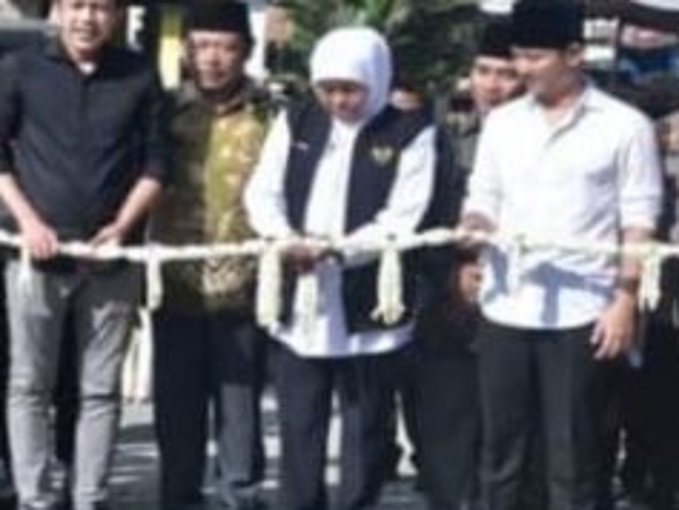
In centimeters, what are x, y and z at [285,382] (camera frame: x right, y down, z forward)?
(-17, 39, 578)

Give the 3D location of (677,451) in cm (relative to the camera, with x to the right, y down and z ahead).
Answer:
(104, 60, 575)

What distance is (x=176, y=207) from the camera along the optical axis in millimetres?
5964

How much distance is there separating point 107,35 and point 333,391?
4.38 feet

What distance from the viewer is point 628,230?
5.38m

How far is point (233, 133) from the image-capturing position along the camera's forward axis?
598 centimetres

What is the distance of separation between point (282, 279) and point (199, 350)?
47 cm

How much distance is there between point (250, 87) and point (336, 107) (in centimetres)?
58

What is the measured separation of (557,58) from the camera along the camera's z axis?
5.42 meters

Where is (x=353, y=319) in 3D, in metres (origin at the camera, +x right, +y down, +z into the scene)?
(0.04, 0.20, 5.69)

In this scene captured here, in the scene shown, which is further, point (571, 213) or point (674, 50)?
point (674, 50)

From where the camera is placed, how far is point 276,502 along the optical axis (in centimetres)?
609

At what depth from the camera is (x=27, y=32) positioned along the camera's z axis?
16.8 m

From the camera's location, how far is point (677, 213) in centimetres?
543

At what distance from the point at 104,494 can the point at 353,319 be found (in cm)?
96

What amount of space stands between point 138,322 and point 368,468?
89cm

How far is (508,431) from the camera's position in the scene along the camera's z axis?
5.51m

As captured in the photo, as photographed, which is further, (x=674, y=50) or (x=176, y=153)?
(x=674, y=50)

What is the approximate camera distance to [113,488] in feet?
22.4

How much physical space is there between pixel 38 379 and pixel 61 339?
15cm
